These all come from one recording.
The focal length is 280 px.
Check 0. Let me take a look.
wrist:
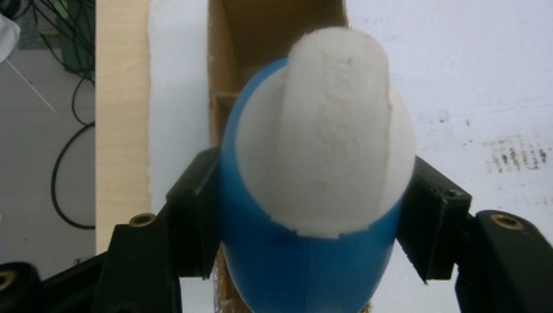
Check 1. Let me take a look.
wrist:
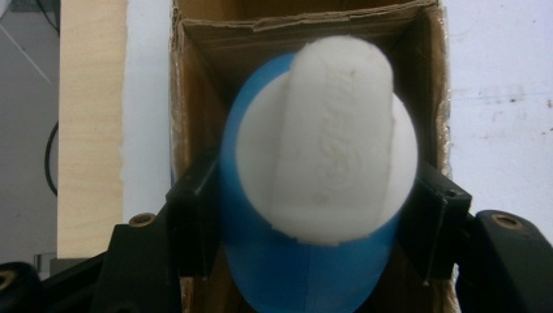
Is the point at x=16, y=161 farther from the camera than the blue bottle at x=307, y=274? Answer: Yep.
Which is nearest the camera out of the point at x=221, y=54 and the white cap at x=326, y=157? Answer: The white cap at x=326, y=157 is the nearer one.
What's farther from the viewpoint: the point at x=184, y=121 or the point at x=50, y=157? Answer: The point at x=50, y=157 is farther.
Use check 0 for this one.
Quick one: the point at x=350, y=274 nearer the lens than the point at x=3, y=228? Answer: Yep.
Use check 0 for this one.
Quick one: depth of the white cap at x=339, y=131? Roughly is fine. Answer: Estimated at 0.06 m.
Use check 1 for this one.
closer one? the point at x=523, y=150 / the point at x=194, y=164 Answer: That would be the point at x=194, y=164.
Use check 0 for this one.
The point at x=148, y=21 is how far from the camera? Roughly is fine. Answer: About 0.39 m.
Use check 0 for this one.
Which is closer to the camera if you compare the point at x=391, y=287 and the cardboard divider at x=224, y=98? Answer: Closer: the cardboard divider at x=224, y=98
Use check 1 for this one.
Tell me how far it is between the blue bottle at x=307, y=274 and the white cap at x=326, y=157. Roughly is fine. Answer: Around 0.04 m.
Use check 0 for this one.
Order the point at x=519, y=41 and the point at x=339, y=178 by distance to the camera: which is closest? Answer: The closer one is the point at x=339, y=178.
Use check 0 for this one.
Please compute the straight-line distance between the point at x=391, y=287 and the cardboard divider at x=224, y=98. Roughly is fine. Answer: Somewhere around 0.29 m.
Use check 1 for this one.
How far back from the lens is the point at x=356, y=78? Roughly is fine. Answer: It's about 0.07 m away.
